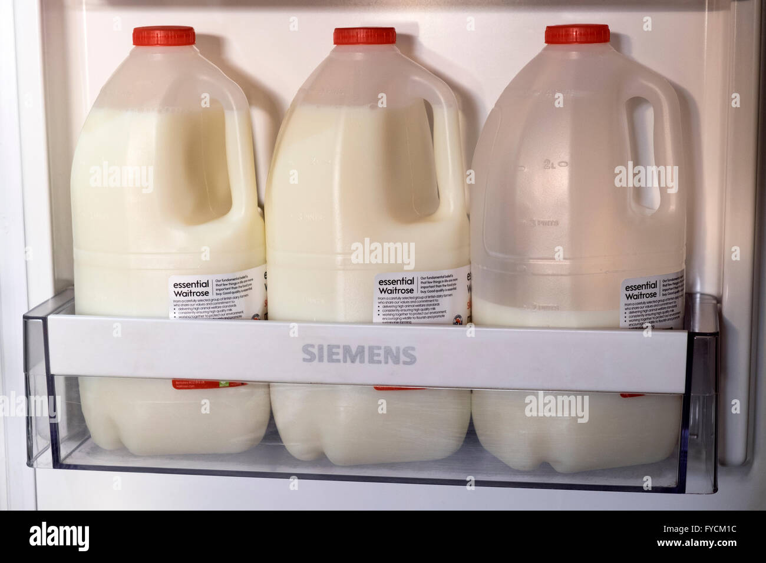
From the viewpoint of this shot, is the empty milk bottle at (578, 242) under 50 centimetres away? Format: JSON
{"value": false}
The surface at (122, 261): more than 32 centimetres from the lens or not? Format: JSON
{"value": true}
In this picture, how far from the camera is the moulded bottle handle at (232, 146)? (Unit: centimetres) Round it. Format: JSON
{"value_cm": 81}
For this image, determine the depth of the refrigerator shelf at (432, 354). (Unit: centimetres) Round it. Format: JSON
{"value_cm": 76}
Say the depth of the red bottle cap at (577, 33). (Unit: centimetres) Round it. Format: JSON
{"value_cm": 78}
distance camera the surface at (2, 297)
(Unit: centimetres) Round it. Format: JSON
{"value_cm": 89}
